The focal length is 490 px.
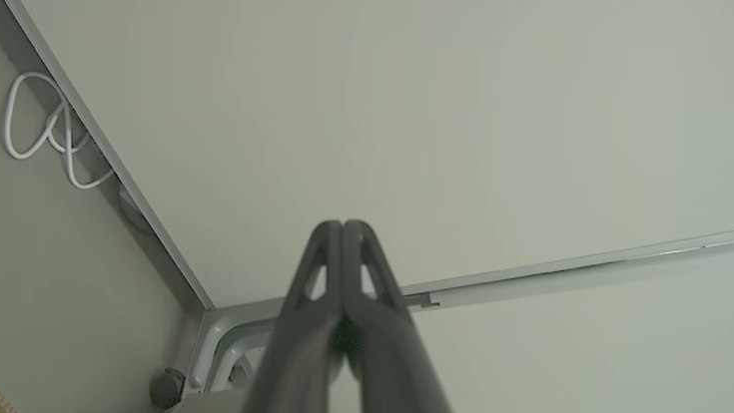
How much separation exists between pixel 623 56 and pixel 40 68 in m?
0.79

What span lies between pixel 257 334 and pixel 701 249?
0.81 m

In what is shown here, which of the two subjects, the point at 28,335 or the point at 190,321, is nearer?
the point at 28,335

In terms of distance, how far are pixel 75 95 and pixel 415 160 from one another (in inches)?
19.45

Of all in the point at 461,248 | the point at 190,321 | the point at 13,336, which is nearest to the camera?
the point at 13,336

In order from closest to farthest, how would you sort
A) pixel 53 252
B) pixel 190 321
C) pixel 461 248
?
pixel 53 252, pixel 461 248, pixel 190 321

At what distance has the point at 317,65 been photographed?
645 mm

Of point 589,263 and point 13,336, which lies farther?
point 589,263

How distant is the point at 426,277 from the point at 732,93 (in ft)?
1.74

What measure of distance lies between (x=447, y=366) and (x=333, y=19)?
71.7 centimetres

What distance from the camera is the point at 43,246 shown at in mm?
665

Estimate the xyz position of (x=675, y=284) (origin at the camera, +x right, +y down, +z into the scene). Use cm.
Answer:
(55.5, 14.1, 87.7)

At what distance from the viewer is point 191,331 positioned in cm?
95.8

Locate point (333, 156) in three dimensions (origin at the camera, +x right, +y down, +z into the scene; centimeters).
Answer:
(-4.9, -7.6, 72.4)

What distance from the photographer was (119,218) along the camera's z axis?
2.725ft

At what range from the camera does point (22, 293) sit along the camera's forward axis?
2.021ft

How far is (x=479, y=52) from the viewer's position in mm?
636

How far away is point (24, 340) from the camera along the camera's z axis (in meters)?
0.60

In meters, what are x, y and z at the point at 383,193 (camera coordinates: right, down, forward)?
(0.028, -0.022, 0.763)

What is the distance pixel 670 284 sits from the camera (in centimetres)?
87.7

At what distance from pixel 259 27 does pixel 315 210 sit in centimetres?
29.4

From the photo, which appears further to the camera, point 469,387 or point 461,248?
point 469,387

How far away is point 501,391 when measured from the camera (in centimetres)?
106.1
